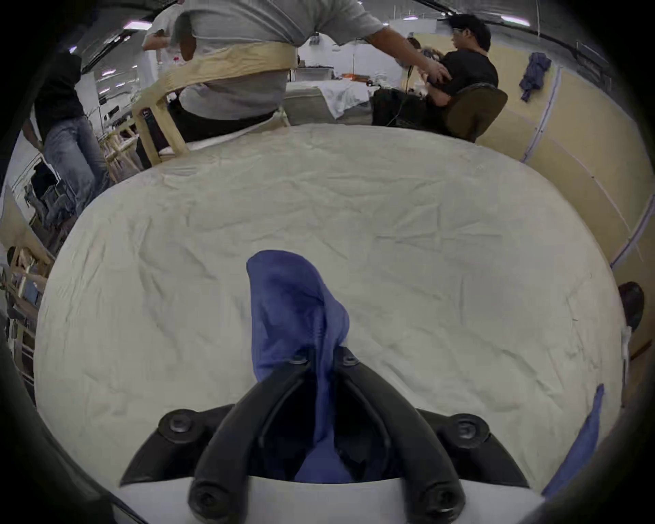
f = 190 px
1. How much more distant than pixel (427,351) is pixel (201,216), in cm?
7.3 centimeters
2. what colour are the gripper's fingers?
The gripper's fingers are black.
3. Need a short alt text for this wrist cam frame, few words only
Gripper holding blue cloth over a covered table
4. Is the point @ (294,305) at less than 7 centimeters from the camera? Write 1 for yes and 0 for no.
0
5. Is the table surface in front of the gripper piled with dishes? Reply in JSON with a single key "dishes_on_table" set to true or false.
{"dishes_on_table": false}
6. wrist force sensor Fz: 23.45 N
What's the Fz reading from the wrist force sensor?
The wrist force sensor reads 23.45 N on Fz.
